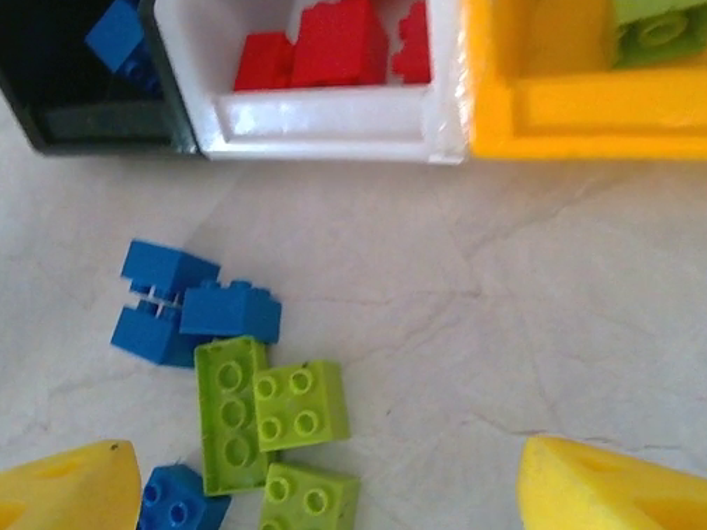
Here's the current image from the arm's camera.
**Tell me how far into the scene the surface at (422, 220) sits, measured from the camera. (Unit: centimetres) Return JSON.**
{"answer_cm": 23.5}

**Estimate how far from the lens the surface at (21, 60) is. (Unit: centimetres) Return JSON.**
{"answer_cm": 27.4}

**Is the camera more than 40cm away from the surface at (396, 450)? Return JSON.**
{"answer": false}

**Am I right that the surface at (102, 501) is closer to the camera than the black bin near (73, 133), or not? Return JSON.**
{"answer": true}

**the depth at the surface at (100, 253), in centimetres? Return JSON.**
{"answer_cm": 30.1}

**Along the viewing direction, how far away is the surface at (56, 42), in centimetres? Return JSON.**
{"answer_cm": 28.9}

